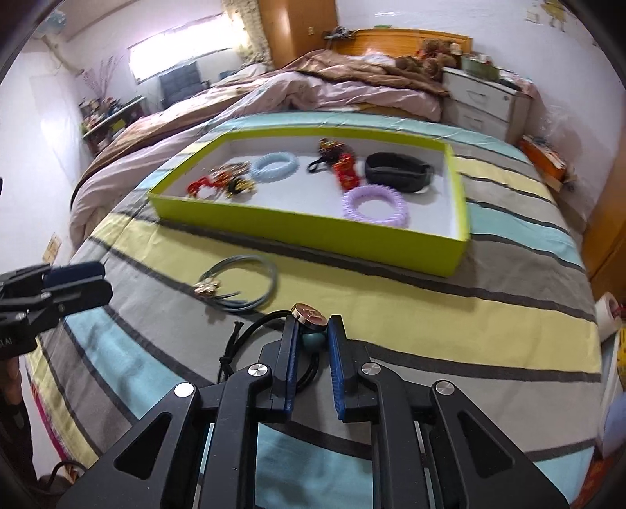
The spot at (490, 339) or the spot at (172, 156), farther from camera?
the spot at (172, 156)
How far does the camera sit from the spot at (337, 303), in metres? Round it.
about 0.14 m
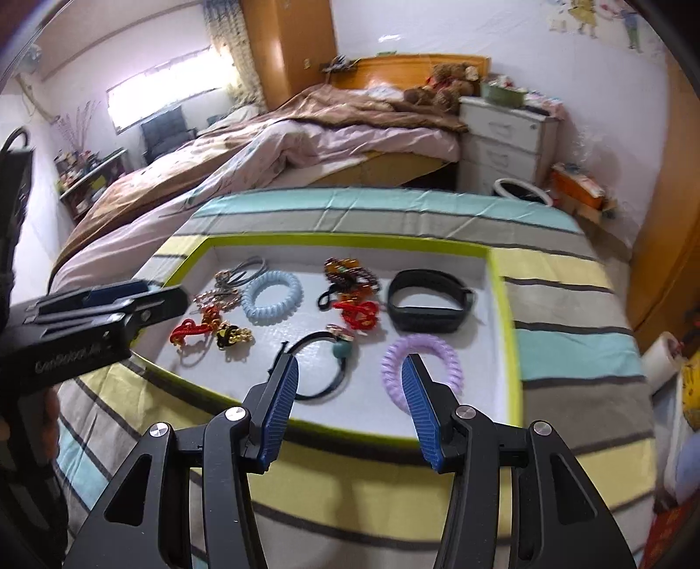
The spot at (236, 209) or the spot at (395, 292), farther from camera?
the spot at (236, 209)
How far does the camera sit from the spot at (428, 489), in metres? Round it.
about 0.11 m
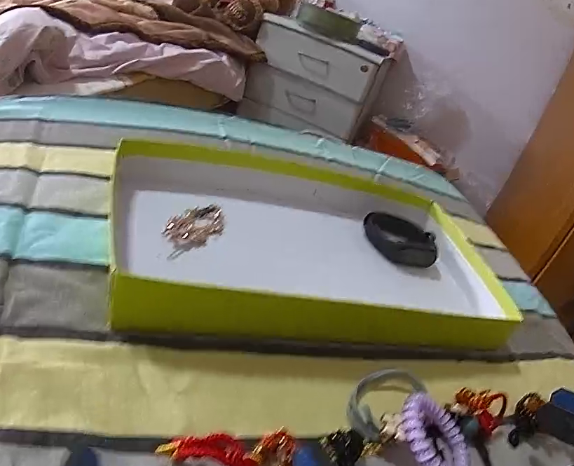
The spot at (277, 24) or the spot at (115, 137), farther from camera?
the spot at (277, 24)
How far does the camera sit from the spot at (360, 129), in metres? Round it.
about 1.47 m
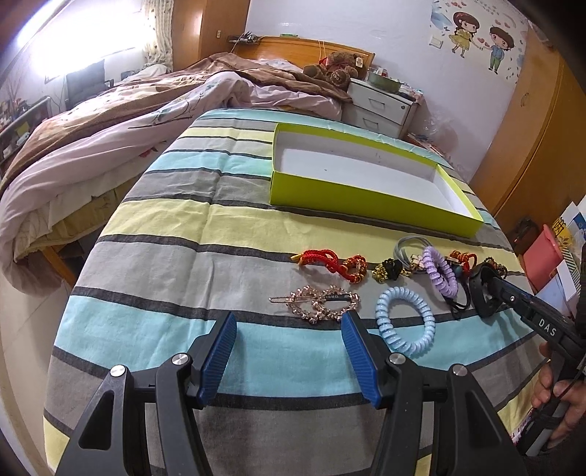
The spot at (309, 123) or the spot at (210, 136), farther from camera?
the spot at (309, 123)
How far does the camera sit from the spot at (245, 136), in metres? Round it.
about 0.29 m
